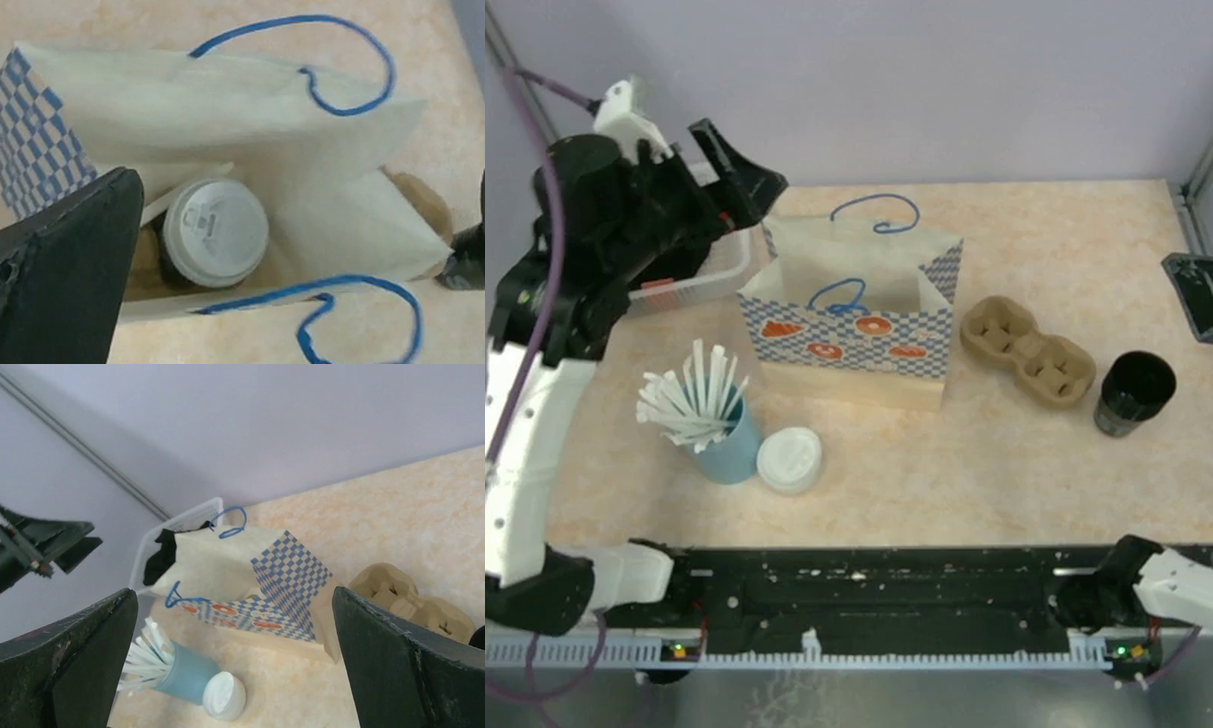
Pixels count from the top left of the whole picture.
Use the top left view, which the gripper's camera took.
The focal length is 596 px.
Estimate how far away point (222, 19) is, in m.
0.71
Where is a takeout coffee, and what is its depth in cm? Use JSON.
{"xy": [215, 231], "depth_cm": 48.8}
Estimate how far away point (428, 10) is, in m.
0.94
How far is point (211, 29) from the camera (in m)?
0.70
